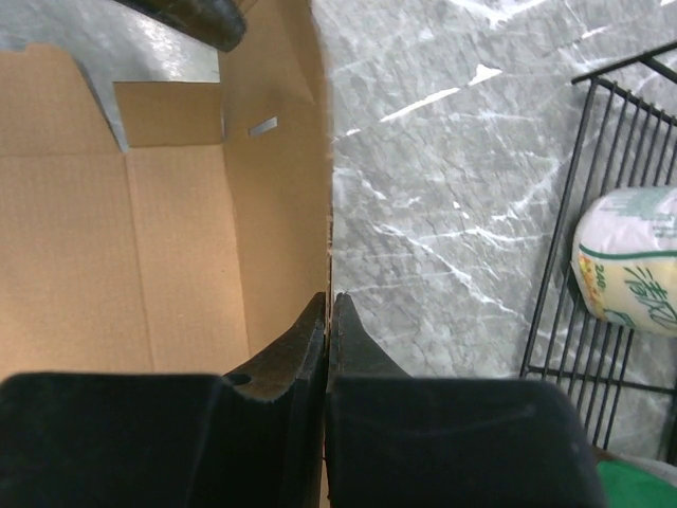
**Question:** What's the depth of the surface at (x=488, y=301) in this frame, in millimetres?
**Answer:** About 291 millimetres.

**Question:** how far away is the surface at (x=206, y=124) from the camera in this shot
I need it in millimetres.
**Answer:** It's about 208 millimetres away.

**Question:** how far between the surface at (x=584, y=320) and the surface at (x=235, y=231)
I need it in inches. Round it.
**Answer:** That's roughly 11 inches.

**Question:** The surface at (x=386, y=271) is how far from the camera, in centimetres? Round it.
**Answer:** Roughly 26 centimetres.

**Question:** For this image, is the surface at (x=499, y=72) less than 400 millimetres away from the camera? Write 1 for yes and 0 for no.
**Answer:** 1

